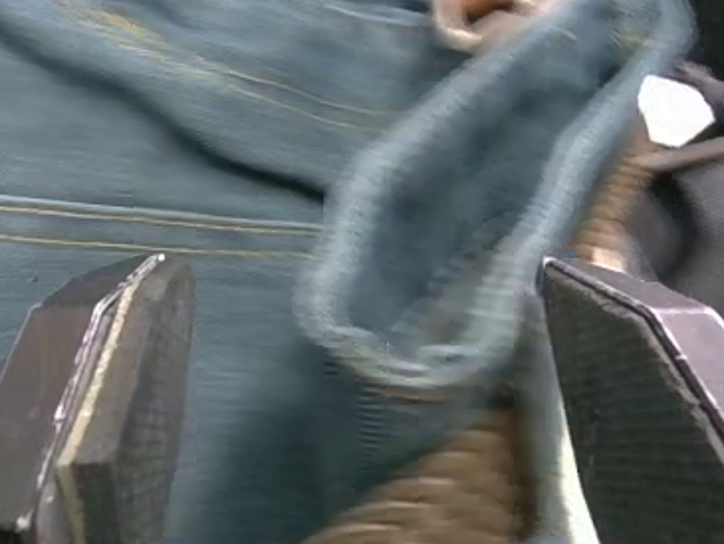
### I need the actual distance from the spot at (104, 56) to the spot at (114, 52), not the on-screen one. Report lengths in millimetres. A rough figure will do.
3

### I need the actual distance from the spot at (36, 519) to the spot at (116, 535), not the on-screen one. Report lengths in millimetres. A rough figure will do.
8

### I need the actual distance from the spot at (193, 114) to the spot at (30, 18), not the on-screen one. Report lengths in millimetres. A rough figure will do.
44

